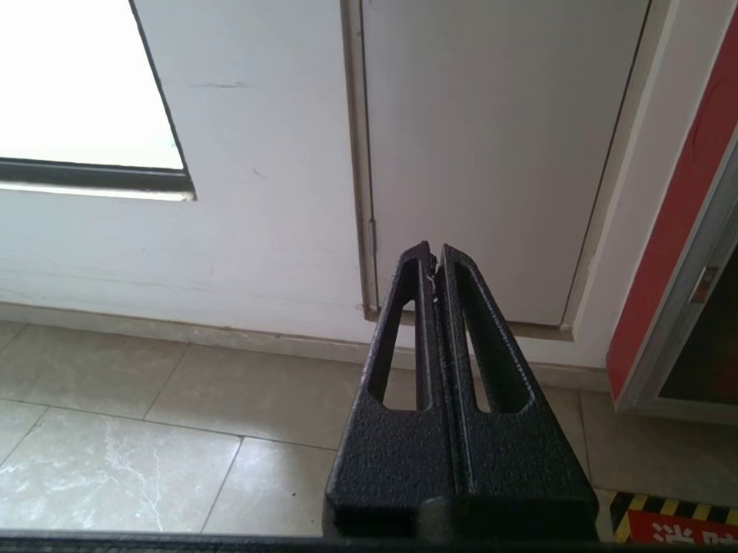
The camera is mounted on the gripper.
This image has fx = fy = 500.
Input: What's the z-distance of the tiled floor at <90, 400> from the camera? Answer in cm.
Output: 150.5 cm
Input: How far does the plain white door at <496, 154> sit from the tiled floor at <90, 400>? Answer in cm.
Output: 132.9 cm
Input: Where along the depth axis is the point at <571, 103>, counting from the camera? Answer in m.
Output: 0.963 m
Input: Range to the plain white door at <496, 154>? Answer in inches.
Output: 41.8 in
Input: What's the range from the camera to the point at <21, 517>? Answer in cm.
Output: 125.0 cm
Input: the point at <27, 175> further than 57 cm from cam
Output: Yep
